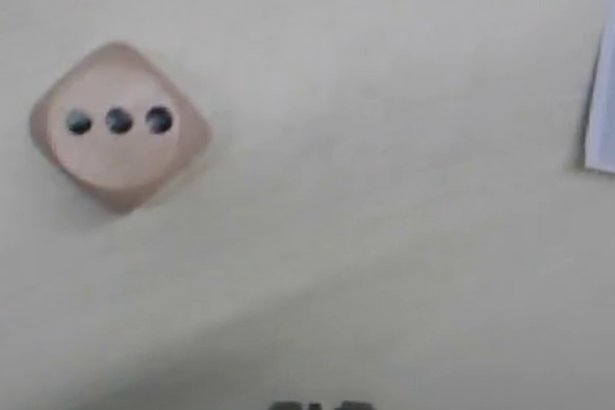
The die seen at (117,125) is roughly 30 millimeters across.
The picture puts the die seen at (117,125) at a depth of 165 millimeters.
